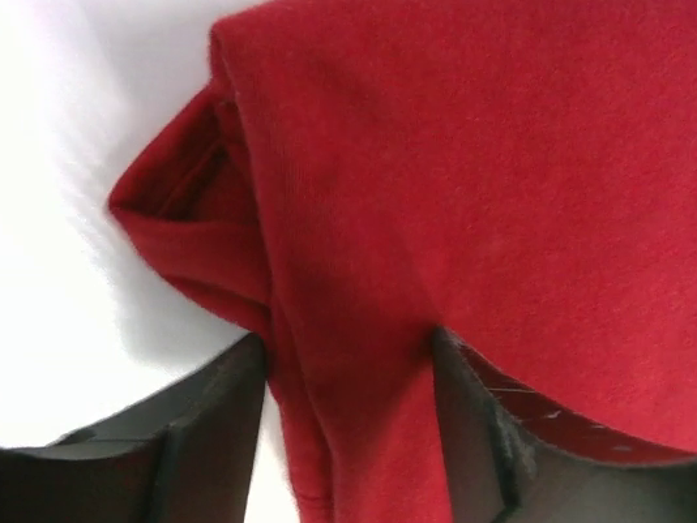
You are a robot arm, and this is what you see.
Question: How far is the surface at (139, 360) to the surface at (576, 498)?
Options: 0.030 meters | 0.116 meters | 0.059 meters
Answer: 0.116 meters

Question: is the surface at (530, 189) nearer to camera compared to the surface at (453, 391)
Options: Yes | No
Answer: No

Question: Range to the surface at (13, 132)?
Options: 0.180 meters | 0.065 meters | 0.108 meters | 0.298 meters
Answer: 0.108 meters

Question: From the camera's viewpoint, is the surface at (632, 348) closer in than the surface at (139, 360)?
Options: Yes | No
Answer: No

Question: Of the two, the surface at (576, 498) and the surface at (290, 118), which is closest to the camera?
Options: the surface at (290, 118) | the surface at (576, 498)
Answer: the surface at (576, 498)

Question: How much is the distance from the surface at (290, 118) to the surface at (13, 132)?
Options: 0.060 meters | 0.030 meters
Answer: 0.060 meters

